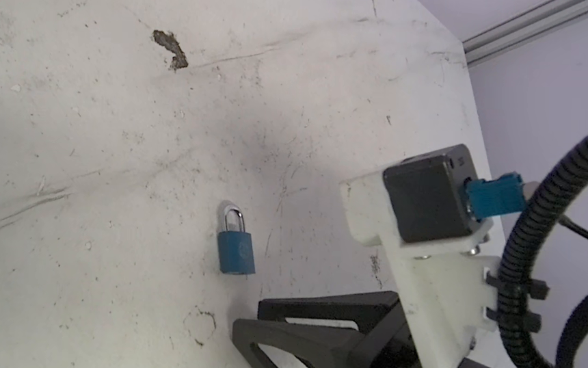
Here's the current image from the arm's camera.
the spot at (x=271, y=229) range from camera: 13 inches
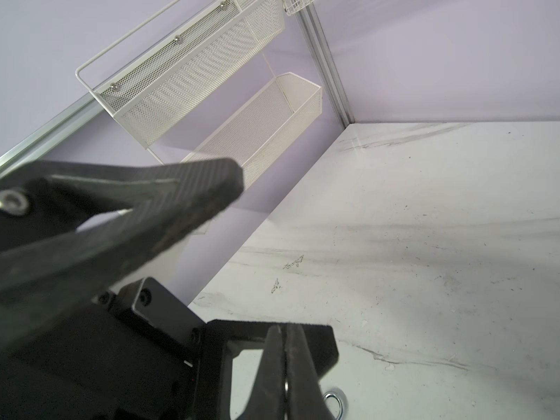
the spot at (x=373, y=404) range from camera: 11 inches
